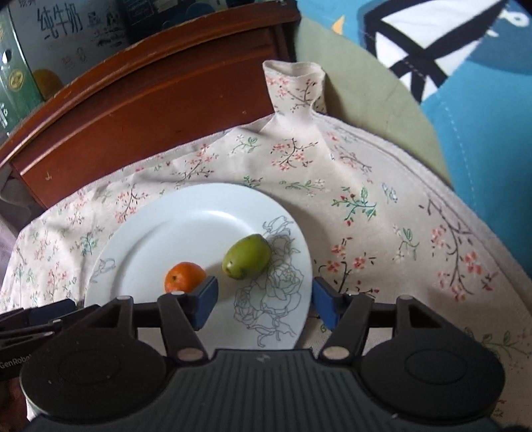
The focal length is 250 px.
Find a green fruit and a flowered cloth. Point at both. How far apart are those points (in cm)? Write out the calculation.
Green fruit: pixel (248, 257), depth ~ 16.6 cm
Flowered cloth: pixel (386, 231), depth ~ 17.3 cm
Offset in the image plane ~ 10.7 cm
Depth offset = 17.3 - 16.6 = 0.7 cm
Distance = sqrt(offset in the image plane**2 + depth offset**2) = sqrt(10.7**2 + 0.7**2) = 10.7 cm
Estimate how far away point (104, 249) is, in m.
0.218
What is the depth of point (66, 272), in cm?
22.8
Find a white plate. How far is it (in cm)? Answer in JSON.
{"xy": [193, 224], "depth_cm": 22.0}
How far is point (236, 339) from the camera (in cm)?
15.1
